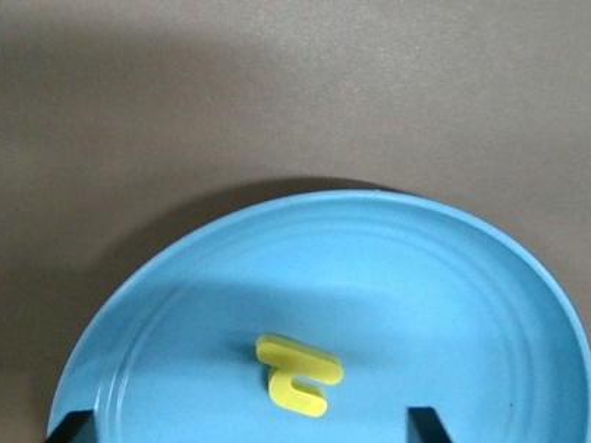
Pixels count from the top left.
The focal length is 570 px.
Would panning the wrist camera slightly right bring the blue plate at (464, 301) nearer the image centre? Yes.
Is the blue plate at (464, 301)'s pixel x-coordinate greater than half the image width? Yes.
